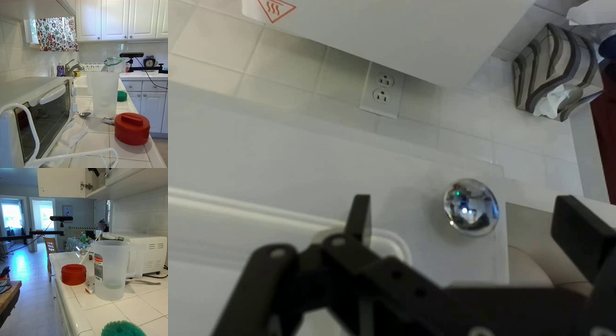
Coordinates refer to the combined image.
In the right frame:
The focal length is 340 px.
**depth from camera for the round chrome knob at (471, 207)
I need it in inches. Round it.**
In this image, the depth of the round chrome knob at (471, 207) is roughly 7 in.

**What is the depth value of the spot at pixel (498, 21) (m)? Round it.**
Along the camera's viewing axis, the spot at pixel (498, 21) is 0.45 m out.

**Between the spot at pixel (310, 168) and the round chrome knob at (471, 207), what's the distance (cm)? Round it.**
The spot at pixel (310, 168) and the round chrome knob at (471, 207) are 9 cm apart.

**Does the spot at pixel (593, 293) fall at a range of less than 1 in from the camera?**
No.

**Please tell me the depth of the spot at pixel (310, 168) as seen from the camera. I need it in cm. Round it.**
The camera sees the spot at pixel (310, 168) at a depth of 18 cm.

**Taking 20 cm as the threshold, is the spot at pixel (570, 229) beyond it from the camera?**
No.

